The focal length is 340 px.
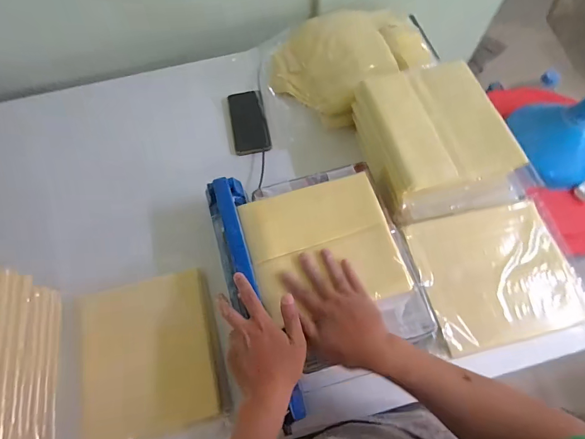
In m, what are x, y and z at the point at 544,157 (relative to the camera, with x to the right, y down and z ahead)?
(0.733, -0.180, 1.002)

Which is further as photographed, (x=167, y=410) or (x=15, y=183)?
(x=15, y=183)

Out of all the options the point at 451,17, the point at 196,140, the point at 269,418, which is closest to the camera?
the point at 269,418

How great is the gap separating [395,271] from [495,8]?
3.583 ft

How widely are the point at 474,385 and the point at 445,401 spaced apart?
1.46 inches

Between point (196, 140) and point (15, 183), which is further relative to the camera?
point (196, 140)

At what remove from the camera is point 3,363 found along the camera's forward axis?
442 millimetres

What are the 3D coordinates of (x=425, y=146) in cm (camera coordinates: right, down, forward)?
(21.8, -11.9, 56.1)

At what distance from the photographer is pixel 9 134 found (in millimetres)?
559

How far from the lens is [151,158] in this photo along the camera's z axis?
2.330ft

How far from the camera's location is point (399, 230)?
1.816ft

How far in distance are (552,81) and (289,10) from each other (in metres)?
1.220

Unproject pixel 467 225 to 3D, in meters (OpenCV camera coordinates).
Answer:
(0.273, 0.010, 0.535)

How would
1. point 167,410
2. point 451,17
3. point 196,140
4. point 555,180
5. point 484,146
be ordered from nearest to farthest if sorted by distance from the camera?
point 167,410, point 484,146, point 196,140, point 555,180, point 451,17

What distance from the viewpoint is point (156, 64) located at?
76.0cm

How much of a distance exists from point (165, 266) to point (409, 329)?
452 millimetres

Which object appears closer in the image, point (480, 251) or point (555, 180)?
point (480, 251)

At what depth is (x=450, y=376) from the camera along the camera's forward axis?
388 mm

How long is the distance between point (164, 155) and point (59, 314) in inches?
14.21

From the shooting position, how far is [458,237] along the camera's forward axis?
1.742 feet

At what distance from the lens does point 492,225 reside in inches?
21.15

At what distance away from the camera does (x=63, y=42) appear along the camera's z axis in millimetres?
609

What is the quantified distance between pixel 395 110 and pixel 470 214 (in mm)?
211
